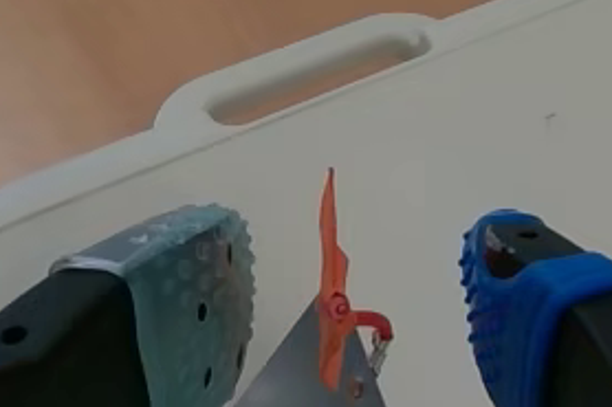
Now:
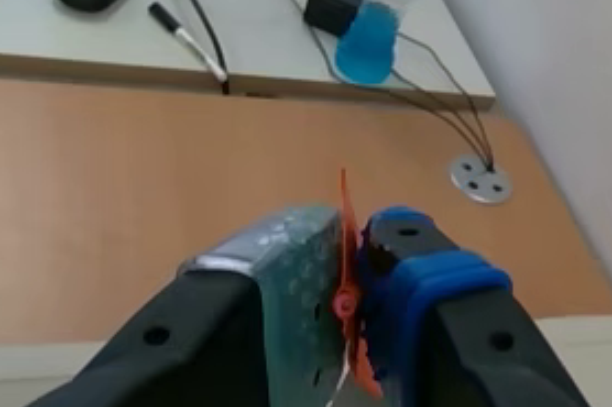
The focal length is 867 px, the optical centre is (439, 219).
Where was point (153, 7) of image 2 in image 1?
out of view
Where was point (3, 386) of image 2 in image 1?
out of view
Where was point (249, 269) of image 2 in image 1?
on the gripper
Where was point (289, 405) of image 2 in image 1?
on the gripper
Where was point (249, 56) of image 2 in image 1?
out of view
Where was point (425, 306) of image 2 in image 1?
on the gripper
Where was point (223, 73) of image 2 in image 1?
out of view
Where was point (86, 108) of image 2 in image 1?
out of view
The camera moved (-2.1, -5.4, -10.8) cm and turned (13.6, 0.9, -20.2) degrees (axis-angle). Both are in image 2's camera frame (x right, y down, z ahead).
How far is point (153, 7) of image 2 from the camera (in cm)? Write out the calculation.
Same point in image 1: out of view, so can't triangulate
Depth by eye ≈ 94.1 cm
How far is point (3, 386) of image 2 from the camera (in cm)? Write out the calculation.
Same point in image 1: out of view, so can't triangulate
Depth by eye ≈ 37.4 cm
